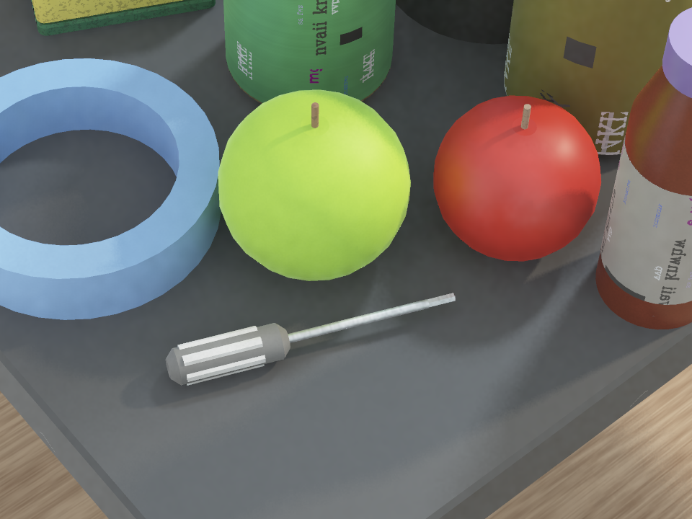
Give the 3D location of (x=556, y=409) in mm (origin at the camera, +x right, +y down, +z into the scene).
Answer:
(72, 51, 622)

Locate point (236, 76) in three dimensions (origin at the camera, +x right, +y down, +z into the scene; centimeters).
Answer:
(-4.3, -7.1, 70.3)

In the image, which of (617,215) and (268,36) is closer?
(617,215)

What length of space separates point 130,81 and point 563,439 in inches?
8.24

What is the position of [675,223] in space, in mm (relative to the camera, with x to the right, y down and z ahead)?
(109, -12, 597)

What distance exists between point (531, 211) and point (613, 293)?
46mm

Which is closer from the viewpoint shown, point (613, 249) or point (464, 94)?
point (613, 249)

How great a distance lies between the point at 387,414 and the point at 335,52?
0.142m

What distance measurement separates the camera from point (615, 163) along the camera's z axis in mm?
692

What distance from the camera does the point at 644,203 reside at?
23.51 inches

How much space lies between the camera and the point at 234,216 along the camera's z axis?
2.046 feet

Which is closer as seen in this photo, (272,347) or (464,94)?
(272,347)

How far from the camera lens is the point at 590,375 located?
2.070 ft

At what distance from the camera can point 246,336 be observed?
0.621 m

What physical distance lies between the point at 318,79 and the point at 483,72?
7.5 centimetres

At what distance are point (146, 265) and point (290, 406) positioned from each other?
0.232 feet

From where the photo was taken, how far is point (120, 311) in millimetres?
642

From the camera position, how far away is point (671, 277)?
61.9 centimetres

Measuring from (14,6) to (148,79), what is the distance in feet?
0.296

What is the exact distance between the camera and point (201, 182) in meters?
0.650

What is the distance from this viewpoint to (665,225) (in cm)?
59.9
